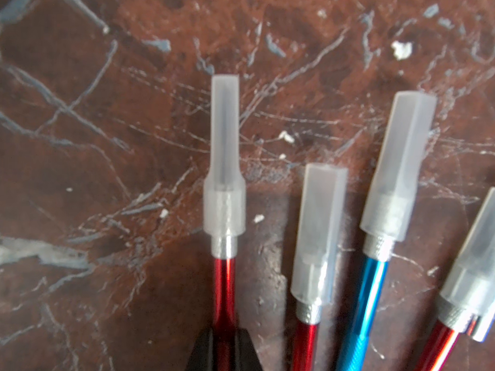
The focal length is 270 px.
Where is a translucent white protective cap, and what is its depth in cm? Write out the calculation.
Location: (390, 203)
Endpoints: (378, 158), (419, 169)
Size in the image = √((419 - 378)² + (169 - 158)²) = 42 px
Physical size ≈ 1.2 cm
Distance from the camera = focal length · physical size / size in the image = 270 · 1.2 / 42 = 7.7 cm
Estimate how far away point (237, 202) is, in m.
0.079
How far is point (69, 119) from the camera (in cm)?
7.7
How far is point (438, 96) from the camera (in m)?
0.086
